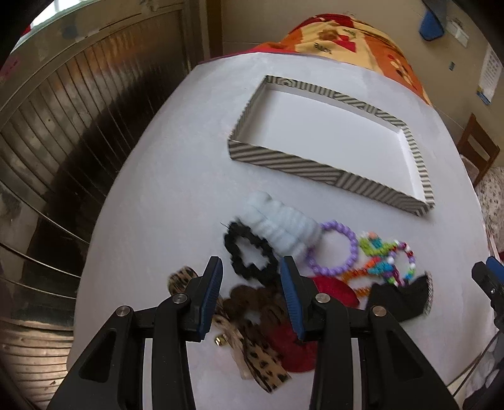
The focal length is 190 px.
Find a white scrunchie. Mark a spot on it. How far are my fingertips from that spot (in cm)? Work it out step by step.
Where the fingertips would meet: at (251, 262), depth ≈ 13.1 cm
White scrunchie: at (289, 231), depth ≈ 17.8 cm
Forward = object depth − fingertip depth = 17.8 − 13.1 = 4.7 cm
Right of the fingertips ≈ 3.5 cm
Down from the fingertips ≈ -1.6 cm
Distance = √(forward² + right² + down²) = √(4.7² + 3.5² + (-1.6)²) = 6.1 cm
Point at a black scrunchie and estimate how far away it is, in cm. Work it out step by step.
Location: (268, 275)
Edges: (237, 223), (264, 285)
Span in the image = √((264 − 237)² + (285 − 223)²) = 68 px
Actual span ≈ 6.4 cm
Distance = focal length × actual span ÷ span in the image = 190 × 6.4 ÷ 68 = 17.9 cm
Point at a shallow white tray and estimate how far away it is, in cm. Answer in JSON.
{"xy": [301, 128], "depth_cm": 29.6}
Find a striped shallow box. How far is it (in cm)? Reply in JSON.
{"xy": [240, 151], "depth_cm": 24.1}
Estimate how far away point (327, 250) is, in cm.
20.7
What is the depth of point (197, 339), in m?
0.063
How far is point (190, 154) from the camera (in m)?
0.262
